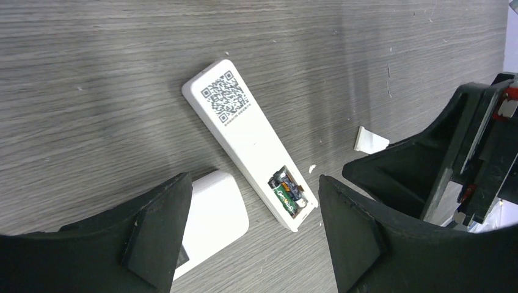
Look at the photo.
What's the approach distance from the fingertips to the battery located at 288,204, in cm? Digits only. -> 2.1
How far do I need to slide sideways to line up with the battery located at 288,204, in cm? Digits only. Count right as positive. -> 2.8
